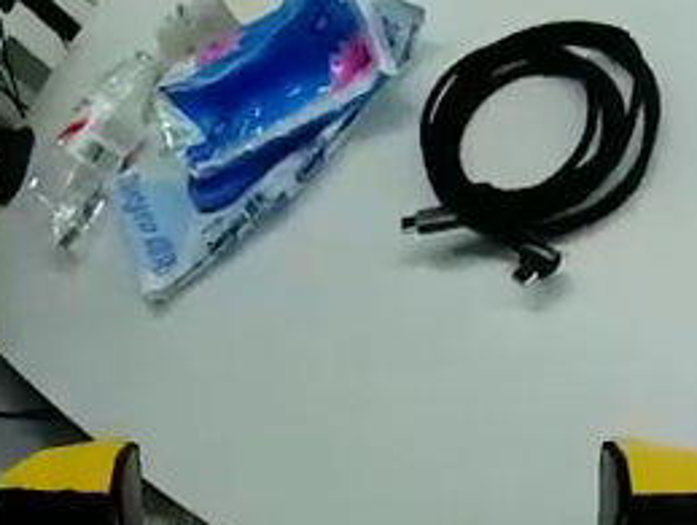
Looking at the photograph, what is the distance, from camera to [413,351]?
222 millimetres

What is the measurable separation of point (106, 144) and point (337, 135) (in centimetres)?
19.4

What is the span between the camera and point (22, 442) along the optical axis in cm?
34.9

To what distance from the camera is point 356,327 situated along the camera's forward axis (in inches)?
9.48

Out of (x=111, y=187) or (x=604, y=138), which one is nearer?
(x=604, y=138)

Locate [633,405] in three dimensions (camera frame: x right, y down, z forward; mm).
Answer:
(93, 50, 168)

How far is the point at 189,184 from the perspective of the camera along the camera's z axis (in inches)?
12.83

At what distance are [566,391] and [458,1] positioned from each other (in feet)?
0.73

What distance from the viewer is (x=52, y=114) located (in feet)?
1.88

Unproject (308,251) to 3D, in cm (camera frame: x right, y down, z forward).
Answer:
(-1.9, -0.5, 27.3)

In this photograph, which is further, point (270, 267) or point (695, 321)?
point (270, 267)

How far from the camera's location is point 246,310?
28.0cm

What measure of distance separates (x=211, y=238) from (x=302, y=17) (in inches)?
5.03

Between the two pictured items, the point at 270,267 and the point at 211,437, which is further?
the point at 270,267

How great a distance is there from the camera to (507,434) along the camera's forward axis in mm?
188

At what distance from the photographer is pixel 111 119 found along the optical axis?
376mm

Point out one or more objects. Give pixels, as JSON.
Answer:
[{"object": "cable", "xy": [544, 135]}]

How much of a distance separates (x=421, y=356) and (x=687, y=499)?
14.5 cm
